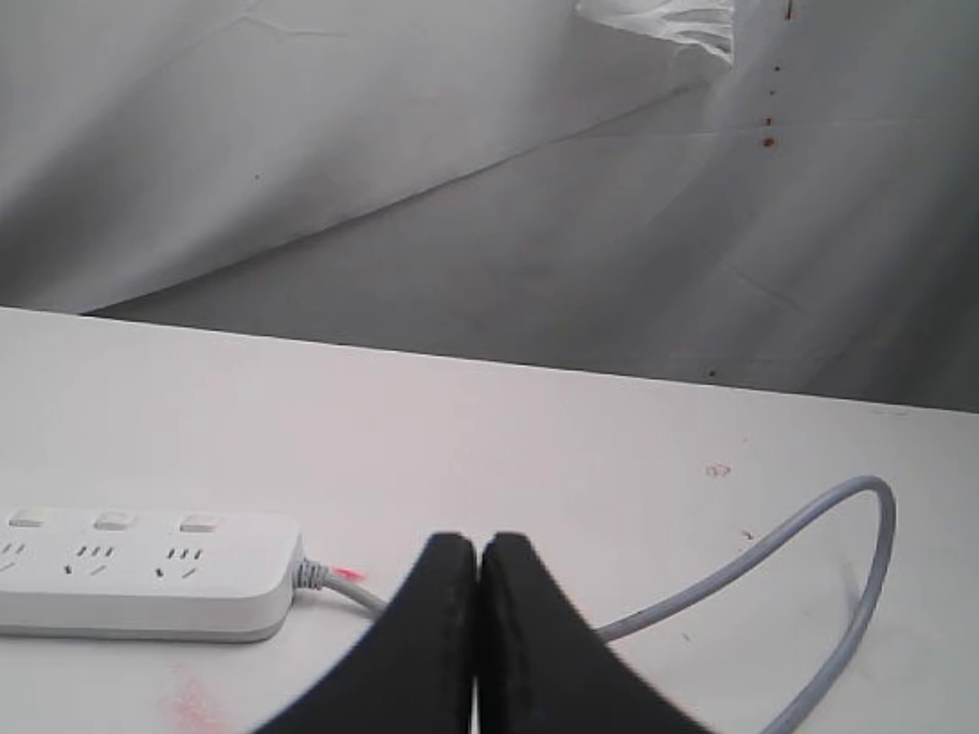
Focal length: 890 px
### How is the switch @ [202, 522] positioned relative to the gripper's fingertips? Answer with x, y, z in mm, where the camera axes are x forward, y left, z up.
320, 132, -30

